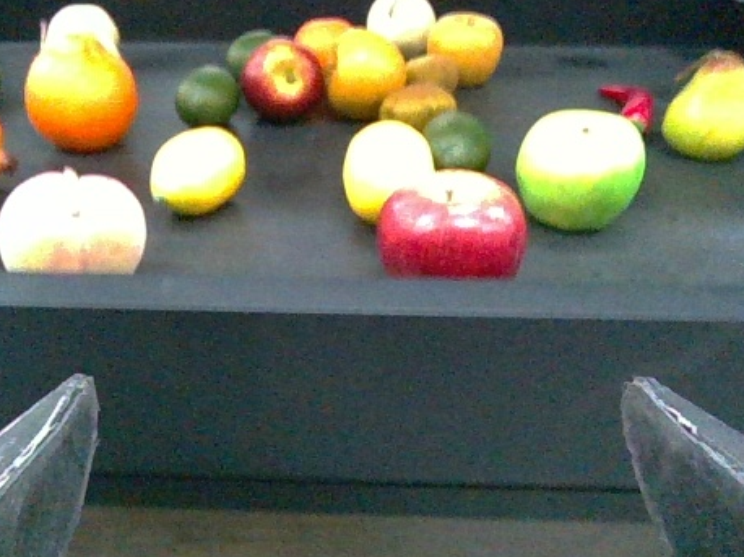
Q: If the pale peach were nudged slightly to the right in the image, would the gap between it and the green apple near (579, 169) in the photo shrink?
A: yes
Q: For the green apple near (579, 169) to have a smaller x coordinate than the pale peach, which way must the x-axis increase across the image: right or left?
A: left
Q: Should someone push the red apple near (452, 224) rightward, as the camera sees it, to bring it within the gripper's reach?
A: no
